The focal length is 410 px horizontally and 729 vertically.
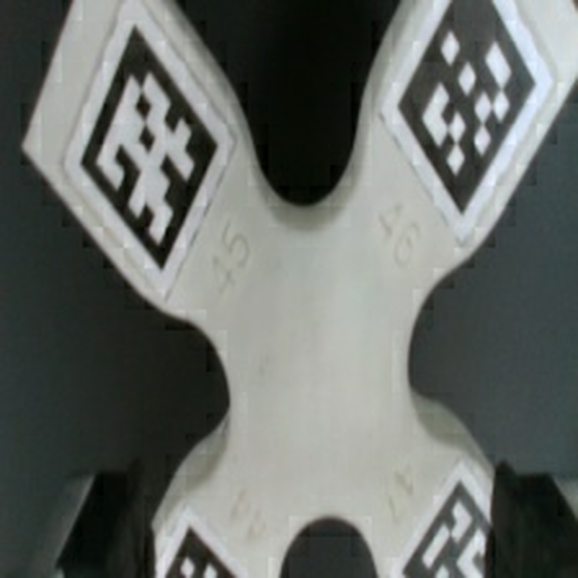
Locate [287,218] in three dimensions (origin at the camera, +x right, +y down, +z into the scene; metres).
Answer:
(-0.001, -0.008, 0.088)

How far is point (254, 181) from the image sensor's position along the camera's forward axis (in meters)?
0.085

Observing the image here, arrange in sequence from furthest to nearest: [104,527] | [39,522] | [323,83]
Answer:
[39,522], [323,83], [104,527]

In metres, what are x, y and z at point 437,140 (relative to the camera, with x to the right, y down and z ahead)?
(0.029, -0.016, 0.083)

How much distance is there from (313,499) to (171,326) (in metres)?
0.057

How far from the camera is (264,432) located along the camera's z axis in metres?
0.095

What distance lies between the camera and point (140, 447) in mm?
138

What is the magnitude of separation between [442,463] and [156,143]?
3.01 inches

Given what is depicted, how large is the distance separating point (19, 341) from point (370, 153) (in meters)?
0.115

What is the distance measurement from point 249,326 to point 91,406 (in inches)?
2.90

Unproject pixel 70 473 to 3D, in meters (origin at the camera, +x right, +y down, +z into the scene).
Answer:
(-0.076, 0.036, 0.140)

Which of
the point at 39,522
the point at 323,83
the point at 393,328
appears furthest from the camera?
the point at 39,522

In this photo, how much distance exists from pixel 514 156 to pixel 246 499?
0.240 ft

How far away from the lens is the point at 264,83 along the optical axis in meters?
0.111

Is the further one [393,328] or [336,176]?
[336,176]

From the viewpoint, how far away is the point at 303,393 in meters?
0.094

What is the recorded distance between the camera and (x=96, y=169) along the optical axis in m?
0.085

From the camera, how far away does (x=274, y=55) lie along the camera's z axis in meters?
0.109

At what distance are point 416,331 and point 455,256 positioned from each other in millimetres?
47

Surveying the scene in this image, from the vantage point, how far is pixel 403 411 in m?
0.094

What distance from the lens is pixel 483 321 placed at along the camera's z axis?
0.133 m

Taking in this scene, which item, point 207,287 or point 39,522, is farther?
point 39,522
